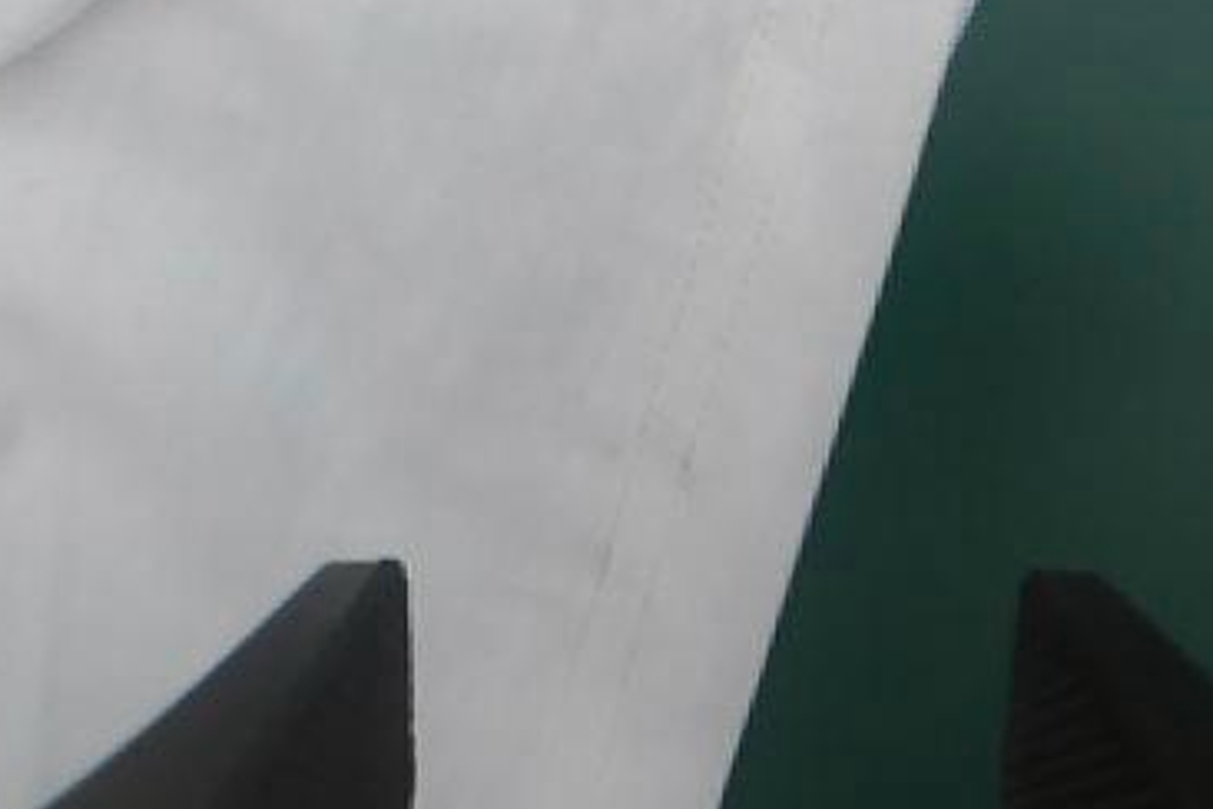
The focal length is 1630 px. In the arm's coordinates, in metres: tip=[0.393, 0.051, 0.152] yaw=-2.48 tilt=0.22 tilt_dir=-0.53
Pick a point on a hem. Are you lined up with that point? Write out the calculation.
Hem: pixel (767, 197)
Spot straight below the gripper: (752, 437)
Gap right in the picture ≈ 0.001 m
Gap up in the picture ≈ 0.029 m
Picture right, in the arm's axes = (cos(yaw), sin(yaw)) = (cos(-2.48), sin(-2.48)) = (-0.789, -0.614)
Picture up, in the arm's axes = (-sin(yaw), cos(yaw)) = (0.614, -0.789)
Move = gap right × picture right + gap up × picture up = 0.001 × (-0.789, -0.614) + 0.029 × (0.614, -0.789) = (0.017, -0.023) m
Goal = tip + move = (0.393, 0.051) + (0.017, -0.023) = (0.410, 0.028) m
Length of the move = √(0.017² + (-0.023)²) = 0.029 m
Lined up (within 0.02 m)? 0.029 ≥ 0.02, so no
